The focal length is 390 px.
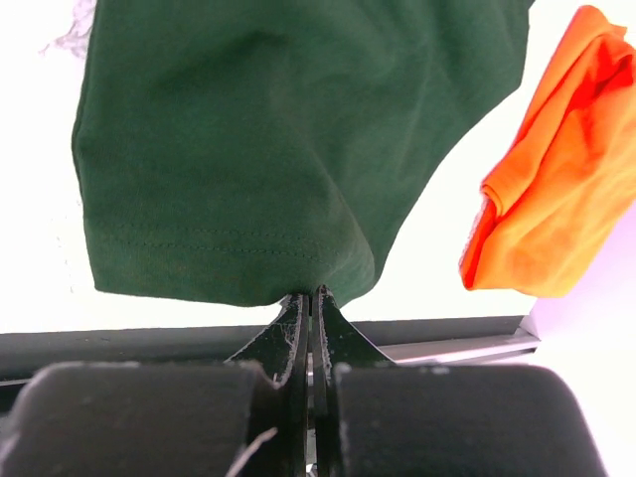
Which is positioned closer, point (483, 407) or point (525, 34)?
point (483, 407)

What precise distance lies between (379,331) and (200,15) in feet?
0.788

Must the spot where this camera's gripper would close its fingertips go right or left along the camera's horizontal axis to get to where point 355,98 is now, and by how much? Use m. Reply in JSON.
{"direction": "right", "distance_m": 0.020}

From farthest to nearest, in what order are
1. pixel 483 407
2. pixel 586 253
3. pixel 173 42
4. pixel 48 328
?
pixel 586 253 → pixel 48 328 → pixel 173 42 → pixel 483 407

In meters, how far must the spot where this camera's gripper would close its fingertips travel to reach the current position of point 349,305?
0.112

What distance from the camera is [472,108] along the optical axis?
21.7 cm

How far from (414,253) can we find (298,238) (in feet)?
0.500

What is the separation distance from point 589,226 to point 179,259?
0.375m

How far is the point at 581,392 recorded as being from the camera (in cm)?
45.9

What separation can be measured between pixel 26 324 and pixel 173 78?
11.4 cm

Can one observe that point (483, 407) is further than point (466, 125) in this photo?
No

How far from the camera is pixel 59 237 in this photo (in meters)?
0.146

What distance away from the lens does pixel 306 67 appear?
0.160 meters

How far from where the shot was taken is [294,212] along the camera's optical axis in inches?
5.55

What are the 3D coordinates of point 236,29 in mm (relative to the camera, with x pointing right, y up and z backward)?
(-29, 75, -138)

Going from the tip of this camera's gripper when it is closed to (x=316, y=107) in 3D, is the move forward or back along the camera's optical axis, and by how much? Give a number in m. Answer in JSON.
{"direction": "forward", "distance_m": 0.024}

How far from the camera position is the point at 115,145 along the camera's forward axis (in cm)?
13.2

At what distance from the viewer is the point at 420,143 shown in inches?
8.48

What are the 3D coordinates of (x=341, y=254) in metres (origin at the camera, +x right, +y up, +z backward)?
(0.010, -0.006, -0.149)

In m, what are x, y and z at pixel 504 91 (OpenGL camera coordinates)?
(0.105, 0.082, -0.215)

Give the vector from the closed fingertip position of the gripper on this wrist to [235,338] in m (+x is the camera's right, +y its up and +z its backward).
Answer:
(-0.043, -0.034, -0.067)

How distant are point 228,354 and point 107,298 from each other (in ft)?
0.251

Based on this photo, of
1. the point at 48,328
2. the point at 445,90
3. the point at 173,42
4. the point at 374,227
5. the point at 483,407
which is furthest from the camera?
the point at 374,227

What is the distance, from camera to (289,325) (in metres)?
0.101

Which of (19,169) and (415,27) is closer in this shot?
(19,169)

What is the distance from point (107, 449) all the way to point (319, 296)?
99 mm

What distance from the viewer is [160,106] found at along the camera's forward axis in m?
0.135
